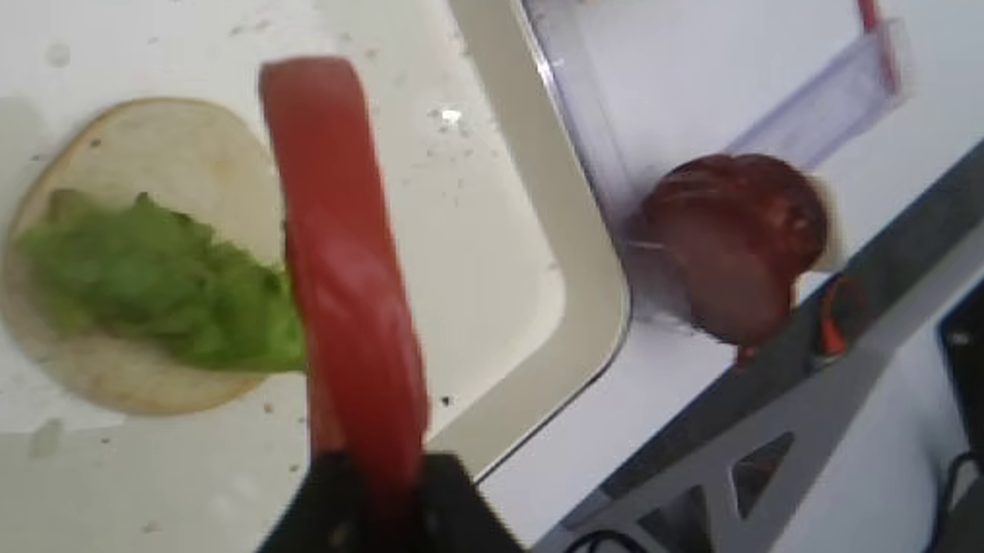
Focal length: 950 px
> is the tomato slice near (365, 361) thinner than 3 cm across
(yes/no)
yes
